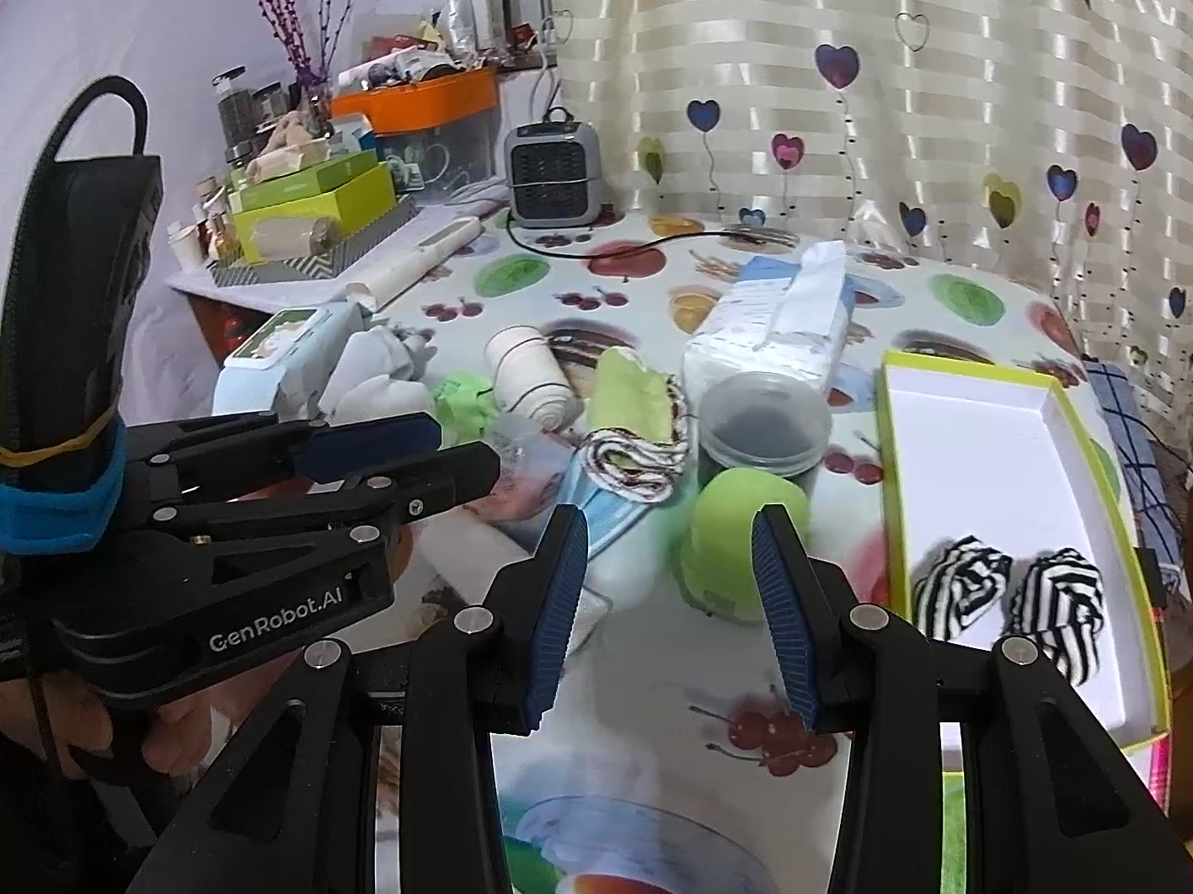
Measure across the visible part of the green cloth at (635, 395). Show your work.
Physical size ≈ 4.2 cm
Edges: (594, 387), (670, 402)
Apparent size = √((670 − 594)² + (402 − 387)²) = 77 px
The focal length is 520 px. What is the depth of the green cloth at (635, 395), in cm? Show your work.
Distance from the camera = focal length × physical size / apparent size = 520 × 4.2 / 77 = 28.4 cm
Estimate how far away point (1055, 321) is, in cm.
43.6
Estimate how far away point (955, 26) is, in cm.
44.8
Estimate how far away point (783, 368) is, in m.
0.287
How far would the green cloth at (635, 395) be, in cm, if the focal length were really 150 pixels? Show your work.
Distance from the camera = focal length × physical size / apparent size = 150 × 4.2 / 77 = 8.2 cm
